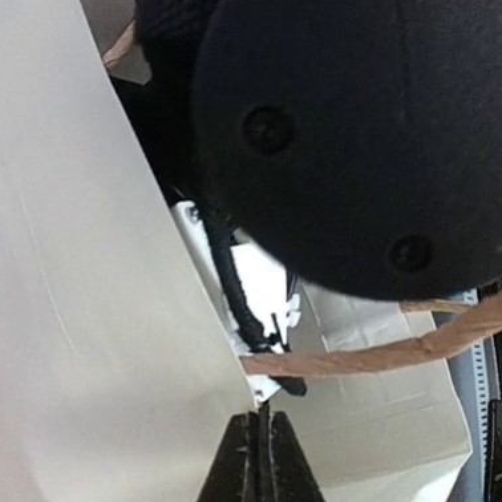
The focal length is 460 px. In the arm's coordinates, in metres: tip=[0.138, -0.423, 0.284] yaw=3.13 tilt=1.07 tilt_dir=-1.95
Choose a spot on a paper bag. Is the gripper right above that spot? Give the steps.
Paper bag: pixel (93, 385)
Where the gripper would land: (58, 422)
Offset right in the image ≈ -0.028 m (measured in the arm's xy plane; from this camera angle, the point appears right of the landing spot)
Offset up in the image ≈ 0.011 m
Image right, in the arm's axes = (cos(yaw), sin(yaw)) = (cos(3.13), sin(3.13)) = (-1.000, 0.012)
Image up, in the arm's axes = (-sin(yaw), cos(yaw)) = (-0.012, -1.000)
Move = offset right × image right + offset up × image up = -0.028 × (-1.000, 0.012) + 0.011 × (-0.012, -1.000) = (0.028, -0.011) m
Goal = tip + move = (0.138, -0.423) + (0.028, -0.011) = (0.166, -0.434) m
Length of the move = √(0.028² + (-0.011)²) = 0.030 m
Lined up (within 0.02 m)? 0.030 ≥ 0.02, so no
